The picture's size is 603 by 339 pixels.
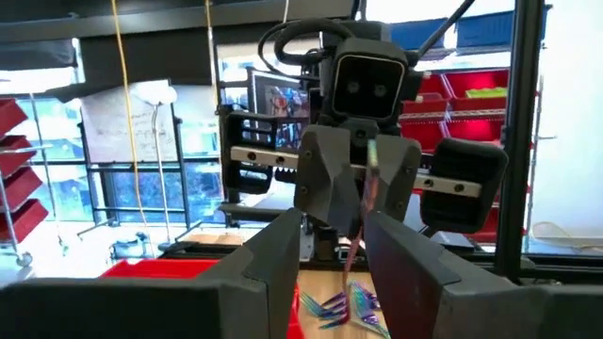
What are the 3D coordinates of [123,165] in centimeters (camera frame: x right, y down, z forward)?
(-203.8, -8.4, 342.4)

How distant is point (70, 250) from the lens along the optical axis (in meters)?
3.314

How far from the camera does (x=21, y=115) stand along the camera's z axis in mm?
3163

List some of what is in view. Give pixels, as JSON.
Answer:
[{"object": "fork", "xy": [368, 195]}]

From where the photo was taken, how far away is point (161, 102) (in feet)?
10.335

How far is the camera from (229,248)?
0.792 metres

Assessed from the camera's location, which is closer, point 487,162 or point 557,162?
point 487,162

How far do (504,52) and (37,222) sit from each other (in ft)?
15.682

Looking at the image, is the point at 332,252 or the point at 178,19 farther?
the point at 178,19

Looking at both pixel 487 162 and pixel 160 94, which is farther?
pixel 160 94

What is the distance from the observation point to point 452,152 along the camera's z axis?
0.201 m

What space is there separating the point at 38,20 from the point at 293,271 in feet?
14.095

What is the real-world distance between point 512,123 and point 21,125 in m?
4.423

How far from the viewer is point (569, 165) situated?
8.652 ft

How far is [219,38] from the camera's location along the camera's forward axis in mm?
2912

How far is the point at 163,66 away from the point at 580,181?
4014 millimetres

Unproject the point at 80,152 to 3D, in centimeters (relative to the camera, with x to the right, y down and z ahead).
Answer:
(-256.3, -23.6, 346.0)

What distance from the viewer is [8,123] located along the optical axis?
3015mm
